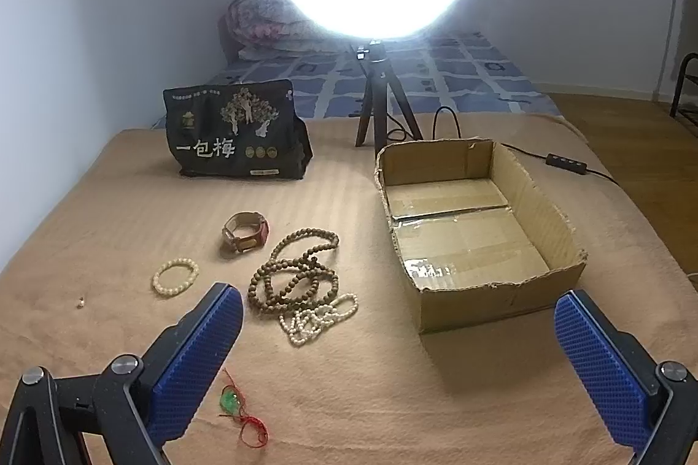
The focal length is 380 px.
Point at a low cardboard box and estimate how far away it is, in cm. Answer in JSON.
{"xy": [482, 244], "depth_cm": 42.1}
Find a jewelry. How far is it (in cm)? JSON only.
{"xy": [182, 261], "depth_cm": 40.0}
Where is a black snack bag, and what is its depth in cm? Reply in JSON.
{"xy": [247, 130], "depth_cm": 53.7}
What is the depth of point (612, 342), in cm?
7.5
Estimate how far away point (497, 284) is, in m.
0.289
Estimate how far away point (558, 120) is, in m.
0.739
